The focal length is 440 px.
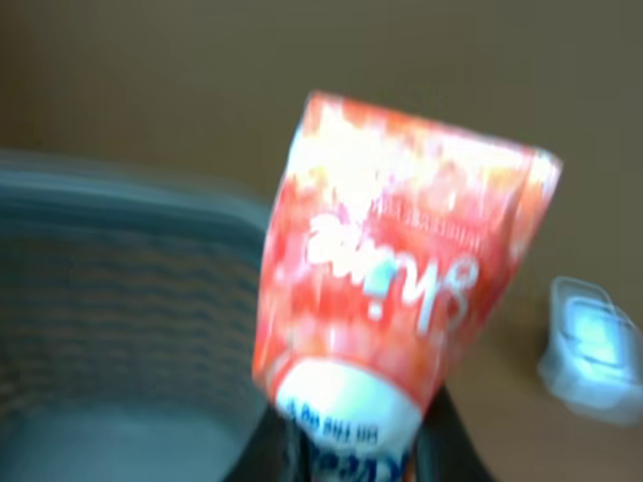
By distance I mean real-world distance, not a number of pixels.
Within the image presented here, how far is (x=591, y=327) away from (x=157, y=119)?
63.2 cm

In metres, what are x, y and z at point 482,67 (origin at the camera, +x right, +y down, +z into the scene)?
(0.174, -0.187, 0.452)

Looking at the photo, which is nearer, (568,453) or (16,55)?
(568,453)

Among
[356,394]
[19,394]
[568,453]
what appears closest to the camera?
[356,394]

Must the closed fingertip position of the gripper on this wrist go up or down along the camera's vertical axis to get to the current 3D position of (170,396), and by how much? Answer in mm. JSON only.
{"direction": "down", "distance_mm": 114}

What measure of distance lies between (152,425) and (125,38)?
423 mm

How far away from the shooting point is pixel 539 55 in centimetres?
43.0

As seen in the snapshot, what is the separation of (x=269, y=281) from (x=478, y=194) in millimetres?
42

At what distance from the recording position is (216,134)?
22.76 inches

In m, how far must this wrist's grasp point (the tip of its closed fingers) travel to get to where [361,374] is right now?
0.025

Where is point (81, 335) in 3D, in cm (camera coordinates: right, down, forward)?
(-19.8, 7.9, 38.0)

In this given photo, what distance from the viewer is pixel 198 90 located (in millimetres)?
542

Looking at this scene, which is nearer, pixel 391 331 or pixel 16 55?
pixel 391 331

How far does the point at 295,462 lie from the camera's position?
0.231 feet

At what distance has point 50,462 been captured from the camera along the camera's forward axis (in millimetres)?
398

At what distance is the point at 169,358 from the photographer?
0.395 meters

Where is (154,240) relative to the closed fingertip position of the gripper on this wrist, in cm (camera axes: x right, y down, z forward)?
(-12.5, -3.4, 22.4)

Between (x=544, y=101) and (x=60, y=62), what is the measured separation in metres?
0.571

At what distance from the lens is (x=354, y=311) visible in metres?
0.075

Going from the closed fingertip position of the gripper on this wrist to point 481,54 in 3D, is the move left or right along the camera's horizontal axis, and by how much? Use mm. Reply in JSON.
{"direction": "right", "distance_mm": 160}

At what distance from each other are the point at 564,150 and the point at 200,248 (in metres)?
0.427

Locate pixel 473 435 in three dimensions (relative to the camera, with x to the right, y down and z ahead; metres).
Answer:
(0.181, 0.233, 0.500)

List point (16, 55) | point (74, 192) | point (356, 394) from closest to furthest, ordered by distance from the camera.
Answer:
point (356, 394), point (74, 192), point (16, 55)

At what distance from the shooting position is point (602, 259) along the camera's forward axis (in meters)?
0.580

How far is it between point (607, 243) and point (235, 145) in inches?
20.54

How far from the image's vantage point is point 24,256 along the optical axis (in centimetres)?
32.7

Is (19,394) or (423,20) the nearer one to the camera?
(19,394)
